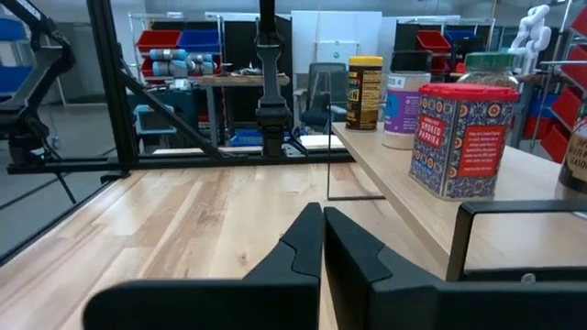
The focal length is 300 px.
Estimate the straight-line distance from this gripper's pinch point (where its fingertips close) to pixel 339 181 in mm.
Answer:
553

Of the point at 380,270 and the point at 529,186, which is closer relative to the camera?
the point at 380,270

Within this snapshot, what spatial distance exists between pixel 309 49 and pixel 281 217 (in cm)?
441.2

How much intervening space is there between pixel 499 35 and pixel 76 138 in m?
6.442

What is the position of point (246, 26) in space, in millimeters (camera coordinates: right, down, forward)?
(-586, -1733, 3611)

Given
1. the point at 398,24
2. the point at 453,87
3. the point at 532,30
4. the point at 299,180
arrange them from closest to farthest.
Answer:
the point at 453,87 < the point at 299,180 < the point at 532,30 < the point at 398,24

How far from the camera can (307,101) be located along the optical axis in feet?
12.233

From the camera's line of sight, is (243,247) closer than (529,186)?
No

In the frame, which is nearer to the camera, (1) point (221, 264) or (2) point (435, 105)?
(2) point (435, 105)

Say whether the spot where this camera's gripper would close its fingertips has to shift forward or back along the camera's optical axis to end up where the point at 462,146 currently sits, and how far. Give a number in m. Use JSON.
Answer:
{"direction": "forward", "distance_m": 0.098}

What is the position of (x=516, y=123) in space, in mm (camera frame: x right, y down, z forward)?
(2343, -471, 3095)

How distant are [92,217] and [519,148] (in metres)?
3.865

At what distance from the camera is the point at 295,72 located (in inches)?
179.53

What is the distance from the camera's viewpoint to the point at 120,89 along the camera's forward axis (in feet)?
2.207

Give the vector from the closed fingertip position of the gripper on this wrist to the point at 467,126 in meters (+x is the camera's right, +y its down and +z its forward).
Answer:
(0.108, -0.047, 0.093)

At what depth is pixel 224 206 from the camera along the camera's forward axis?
0.545m

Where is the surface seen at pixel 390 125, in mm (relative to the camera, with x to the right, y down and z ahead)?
(115, -51, 357)

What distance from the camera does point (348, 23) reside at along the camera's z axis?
444.3 cm

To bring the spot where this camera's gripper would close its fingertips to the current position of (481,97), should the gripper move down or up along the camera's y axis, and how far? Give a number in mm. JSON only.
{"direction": "up", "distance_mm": 65}

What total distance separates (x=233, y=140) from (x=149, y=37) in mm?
1989

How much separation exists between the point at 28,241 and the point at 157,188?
0.226 meters

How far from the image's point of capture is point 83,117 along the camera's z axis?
523.5cm

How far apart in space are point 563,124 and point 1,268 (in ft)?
11.606

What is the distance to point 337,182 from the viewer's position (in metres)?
0.643

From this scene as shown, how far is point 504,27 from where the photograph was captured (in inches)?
172.45

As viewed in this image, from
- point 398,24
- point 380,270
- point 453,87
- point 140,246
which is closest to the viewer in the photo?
point 380,270

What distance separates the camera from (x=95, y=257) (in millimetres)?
402
